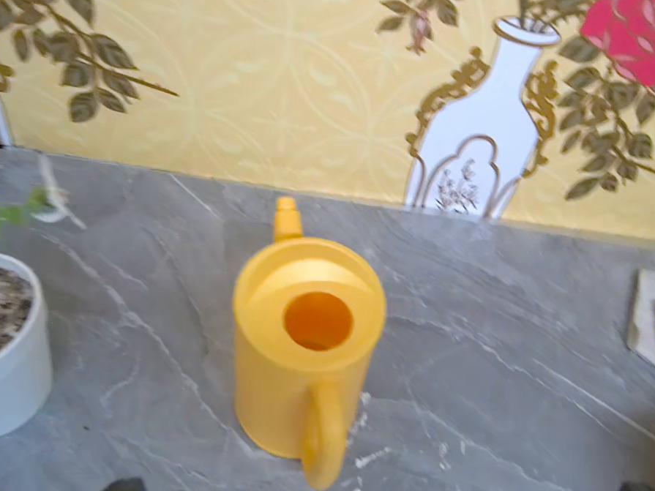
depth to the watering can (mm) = 271
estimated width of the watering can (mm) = 78
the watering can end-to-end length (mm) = 139
